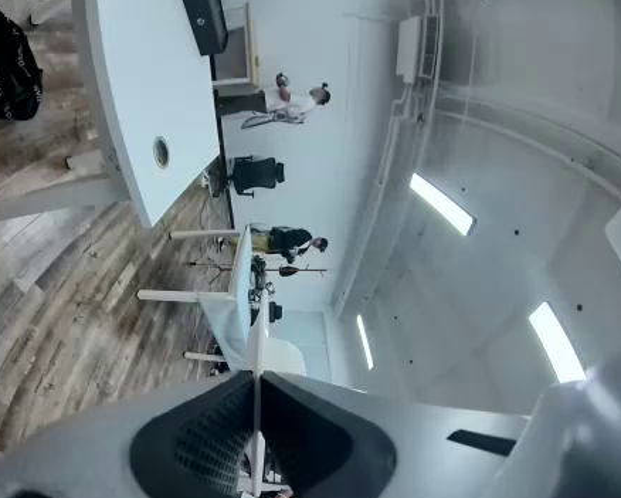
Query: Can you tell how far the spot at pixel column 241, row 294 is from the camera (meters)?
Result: Somewhere near 1.407 meters.
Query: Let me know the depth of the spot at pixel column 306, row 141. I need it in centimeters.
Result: Somewhere near 355.8 centimeters.
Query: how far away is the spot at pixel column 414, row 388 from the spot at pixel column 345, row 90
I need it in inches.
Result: ~214.6 inches
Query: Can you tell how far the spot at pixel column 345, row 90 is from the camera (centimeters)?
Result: 316.6 centimeters, roughly.
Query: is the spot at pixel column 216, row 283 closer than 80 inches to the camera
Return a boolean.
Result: False
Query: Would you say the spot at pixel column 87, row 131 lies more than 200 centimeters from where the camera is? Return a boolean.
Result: False
